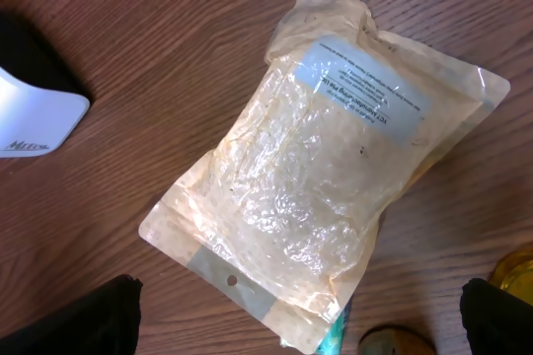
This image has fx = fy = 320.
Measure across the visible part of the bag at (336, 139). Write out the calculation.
Real span ≈ 21.5 cm
Endpoints: (233, 299), (403, 37)
Span in the image = √((403 - 233)² + (299 - 37)²) = 312 px
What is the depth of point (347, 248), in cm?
21.1
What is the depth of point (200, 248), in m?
0.233
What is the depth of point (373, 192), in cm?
20.0
